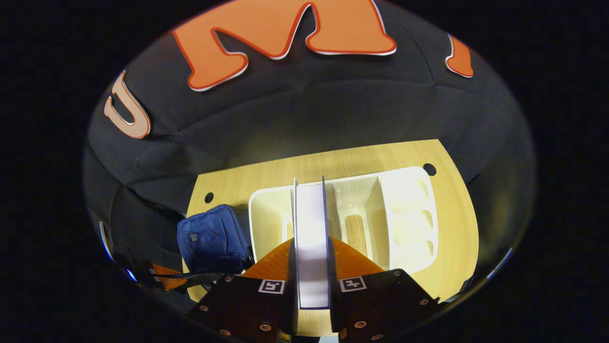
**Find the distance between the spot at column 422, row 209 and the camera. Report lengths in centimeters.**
21.0cm.

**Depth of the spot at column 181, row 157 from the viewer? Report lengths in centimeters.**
38.1cm.

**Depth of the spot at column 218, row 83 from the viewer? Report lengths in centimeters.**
19.2cm.

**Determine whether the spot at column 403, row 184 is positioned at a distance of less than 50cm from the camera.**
Yes.

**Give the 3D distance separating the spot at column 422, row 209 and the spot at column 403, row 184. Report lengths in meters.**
0.067m.

